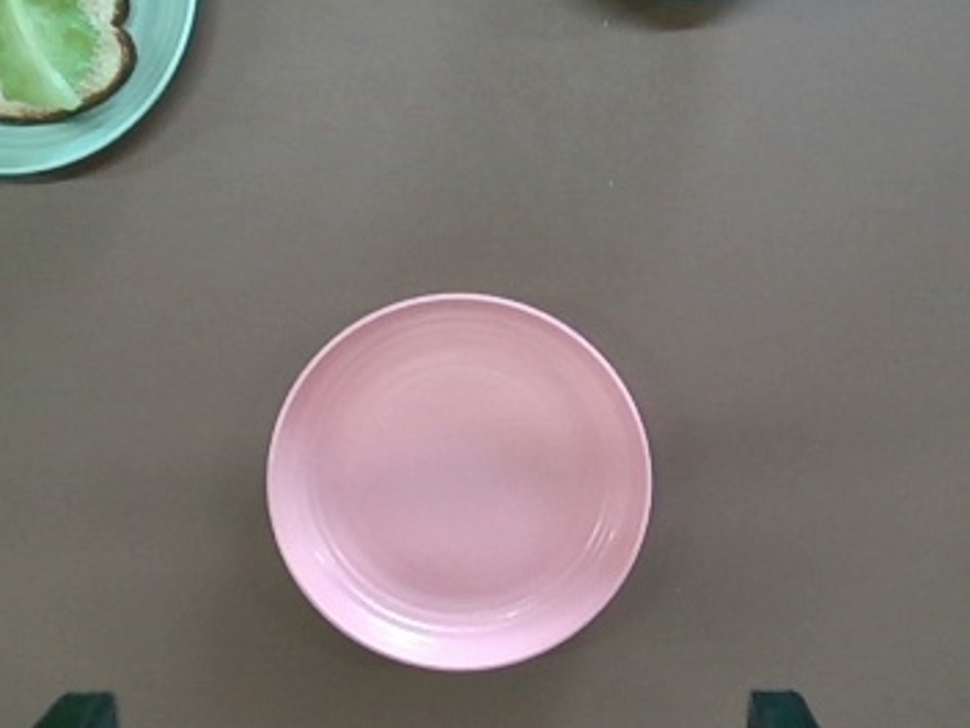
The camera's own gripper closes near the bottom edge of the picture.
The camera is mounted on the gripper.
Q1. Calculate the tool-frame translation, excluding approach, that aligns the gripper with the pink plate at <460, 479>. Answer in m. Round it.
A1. Move 0.01 m left and 0.06 m down.

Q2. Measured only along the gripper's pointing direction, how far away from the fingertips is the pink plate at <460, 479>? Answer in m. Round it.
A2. Something like 0.40 m.

